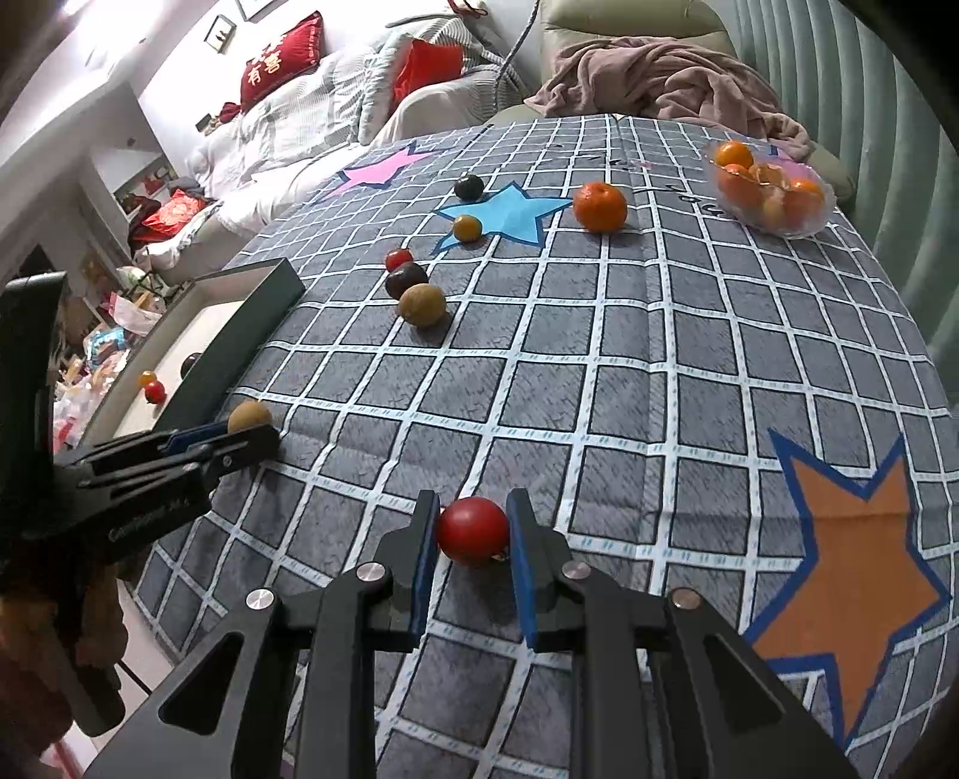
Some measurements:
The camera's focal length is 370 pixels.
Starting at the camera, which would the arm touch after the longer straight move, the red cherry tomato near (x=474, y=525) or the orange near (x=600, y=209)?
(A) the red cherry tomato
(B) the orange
B
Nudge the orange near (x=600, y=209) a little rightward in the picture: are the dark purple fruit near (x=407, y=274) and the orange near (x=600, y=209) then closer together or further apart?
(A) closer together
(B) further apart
B
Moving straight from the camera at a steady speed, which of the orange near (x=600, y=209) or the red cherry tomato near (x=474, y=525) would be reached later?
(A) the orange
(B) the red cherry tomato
A
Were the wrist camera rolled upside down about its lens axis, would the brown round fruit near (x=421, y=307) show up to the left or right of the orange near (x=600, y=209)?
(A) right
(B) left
A
